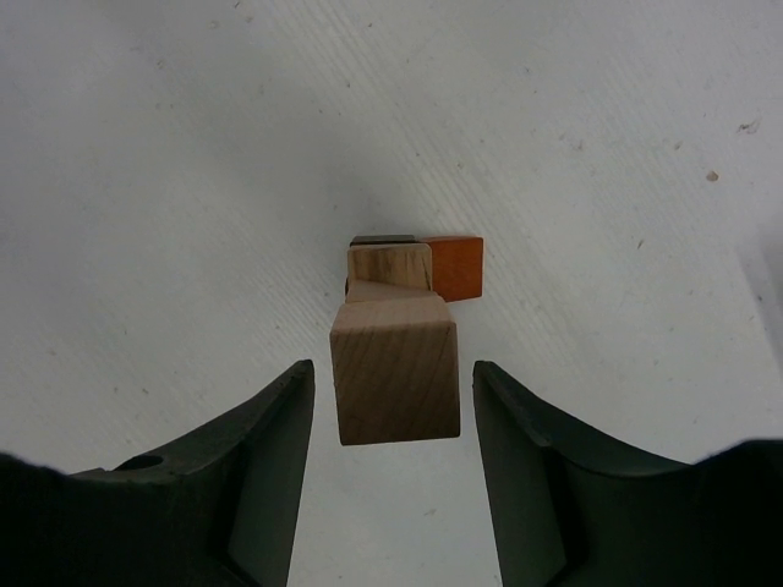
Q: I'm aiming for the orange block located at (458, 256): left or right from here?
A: Going by the photo, right.
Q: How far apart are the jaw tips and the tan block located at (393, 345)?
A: About 37 mm straight-line.
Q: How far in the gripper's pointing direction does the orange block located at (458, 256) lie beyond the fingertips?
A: The orange block located at (458, 256): 78 mm.
